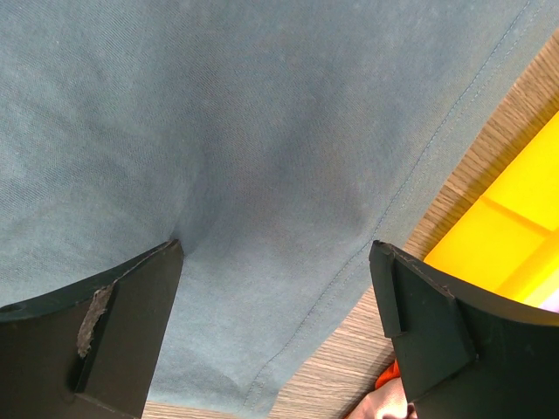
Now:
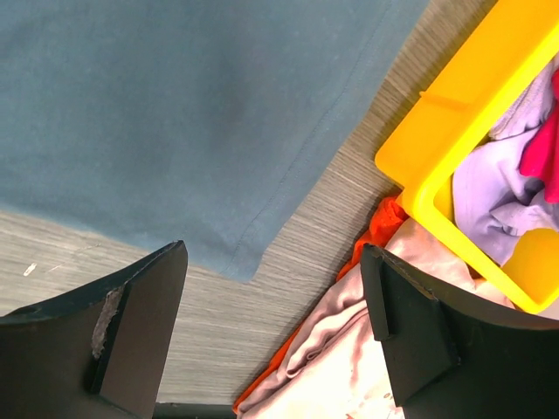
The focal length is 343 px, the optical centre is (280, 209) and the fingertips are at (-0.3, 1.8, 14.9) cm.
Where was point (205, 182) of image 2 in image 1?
[215, 332]
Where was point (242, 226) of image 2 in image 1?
[256, 368]
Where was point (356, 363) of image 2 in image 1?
out of view
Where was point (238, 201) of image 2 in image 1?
[250, 346]
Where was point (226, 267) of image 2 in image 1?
[238, 410]
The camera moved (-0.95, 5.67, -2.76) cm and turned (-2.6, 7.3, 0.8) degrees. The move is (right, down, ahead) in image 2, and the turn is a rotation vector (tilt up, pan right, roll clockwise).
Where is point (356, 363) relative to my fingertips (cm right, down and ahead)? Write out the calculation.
Same point in image 1: out of view, so can't triangulate
Estimated depth ≈ 27.8 cm
Right of the camera = (x - centre x) · depth / focal length = (356 - 280) · 27.8 / 343 = 6.2 cm
Down from the camera = (y - centre y) · depth / focal length = (363 - 209) · 27.8 / 343 = 12.5 cm
From the fingertips = (right, down, depth) - fingertips = (6.2, 12.5, 27.8) - (-0.3, 1.8, 14.9) = (6.5, 10.7, 12.9) cm
Is that point where the fingertips would close? no
